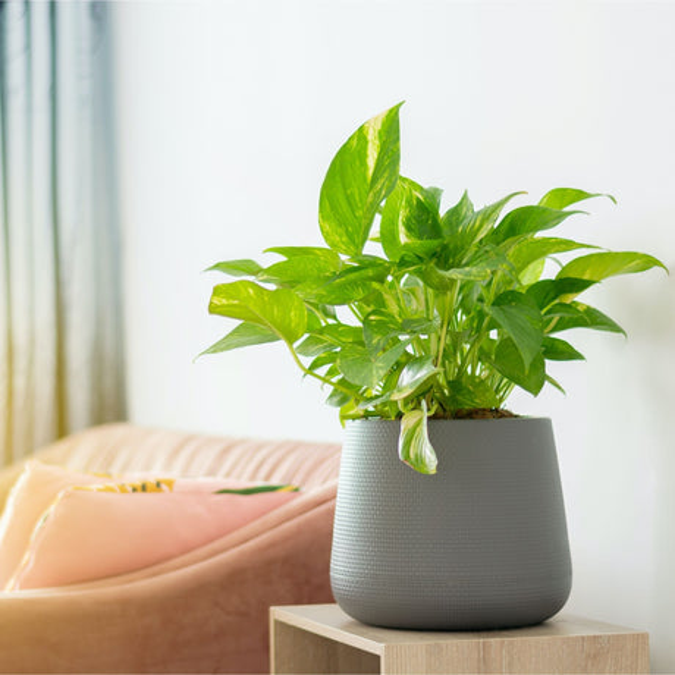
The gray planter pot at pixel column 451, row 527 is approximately twenty-one centimetres in width.
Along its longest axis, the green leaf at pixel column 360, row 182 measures fifteen centimetres.
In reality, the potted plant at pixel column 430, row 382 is thirty-eight centimetres wide.
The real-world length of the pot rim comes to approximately nineteen centimetres.
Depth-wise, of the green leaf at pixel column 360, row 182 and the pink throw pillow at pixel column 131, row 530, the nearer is the green leaf.
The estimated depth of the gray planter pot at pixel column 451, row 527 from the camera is one hundred fifty-three centimetres.
